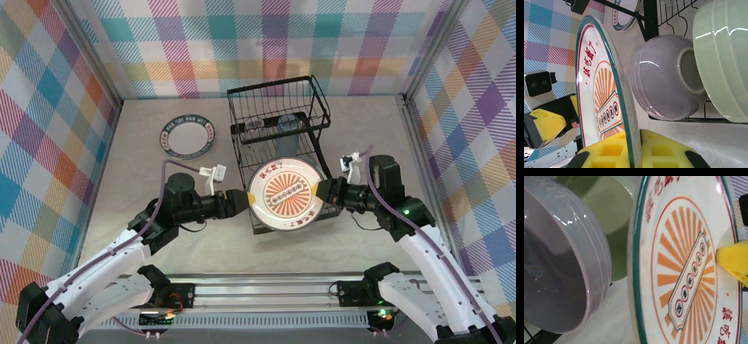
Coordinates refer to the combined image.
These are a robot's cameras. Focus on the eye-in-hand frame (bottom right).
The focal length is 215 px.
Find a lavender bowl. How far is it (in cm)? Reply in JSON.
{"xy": [537, 256], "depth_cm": 23.6}
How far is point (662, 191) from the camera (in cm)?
12.8
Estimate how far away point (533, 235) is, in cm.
22.7
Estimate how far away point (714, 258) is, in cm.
21.6
